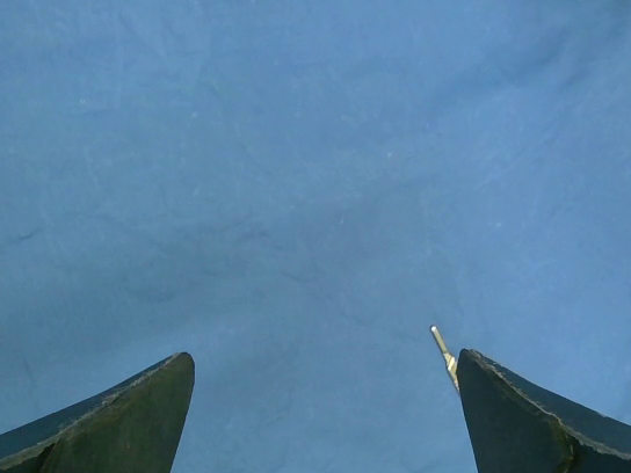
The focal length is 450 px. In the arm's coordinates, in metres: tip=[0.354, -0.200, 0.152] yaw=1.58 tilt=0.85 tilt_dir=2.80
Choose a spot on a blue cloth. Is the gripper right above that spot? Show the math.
Blue cloth: at (262, 188)
Spot straight below the gripper: (252, 310)
Gap right in the picture ≈ 0.006 m
Gap up in the picture ≈ 0.072 m
Picture right, in the arm's axes = (cos(yaw), sin(yaw)) = (cos(1.58), sin(1.58)) = (-0.009, 1.000)
Picture up, in the arm's axes = (-sin(yaw), cos(yaw)) = (-1.000, -0.009)
Move = gap right × picture right + gap up × picture up = 0.006 × (-0.009, 1.000) + 0.072 × (-1.000, -0.009) = (-0.072, 0.005) m
New position = tip + move = (0.354, -0.200) + (-0.072, 0.005) = (0.282, -0.195) m
Distance to move = √((-0.072)² + 0.005²) = 0.072 m
Lined up (within 0.02 m)? 0.072 ≥ 0.02, so no
